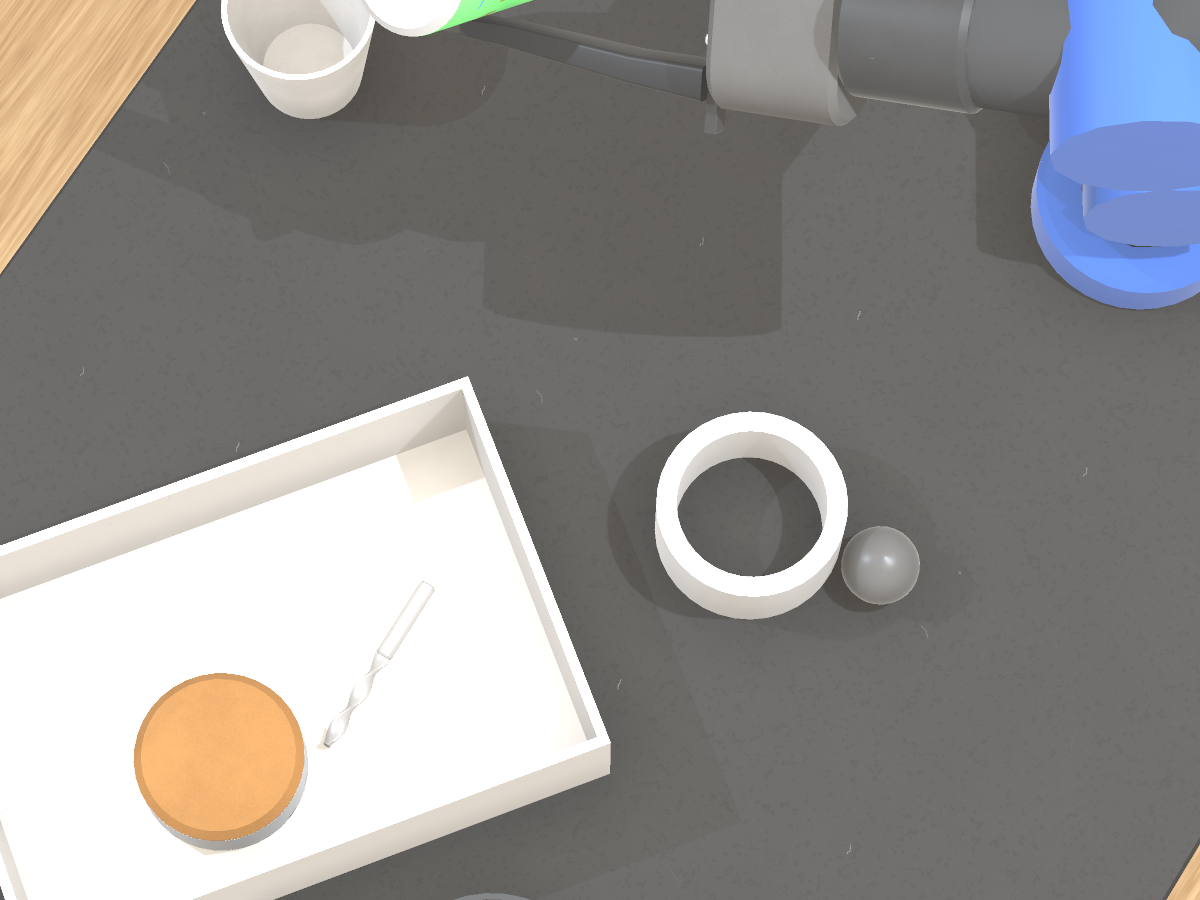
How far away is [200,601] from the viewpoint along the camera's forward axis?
2.04 metres

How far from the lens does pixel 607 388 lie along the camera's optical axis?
207.3 centimetres

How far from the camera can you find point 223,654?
2.03 metres

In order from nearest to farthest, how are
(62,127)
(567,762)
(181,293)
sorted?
1. (567,762)
2. (181,293)
3. (62,127)

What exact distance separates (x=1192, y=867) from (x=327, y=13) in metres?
1.05

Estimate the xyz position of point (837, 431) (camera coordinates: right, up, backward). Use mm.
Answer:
(123, 10, -2066)

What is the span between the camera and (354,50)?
203.2cm

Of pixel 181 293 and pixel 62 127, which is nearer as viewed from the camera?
pixel 181 293

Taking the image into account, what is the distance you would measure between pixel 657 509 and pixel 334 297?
216mm

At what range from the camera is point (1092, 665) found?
80.01 inches

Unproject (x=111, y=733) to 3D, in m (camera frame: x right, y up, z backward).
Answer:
(-0.247, -0.143, -2.018)

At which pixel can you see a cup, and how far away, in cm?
[301,50], 212.0 cm

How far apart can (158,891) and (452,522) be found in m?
0.24

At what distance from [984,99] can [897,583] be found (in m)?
0.39

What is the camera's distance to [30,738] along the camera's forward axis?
201.7 centimetres

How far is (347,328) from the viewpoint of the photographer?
2081 mm

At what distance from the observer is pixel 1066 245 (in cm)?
205.8
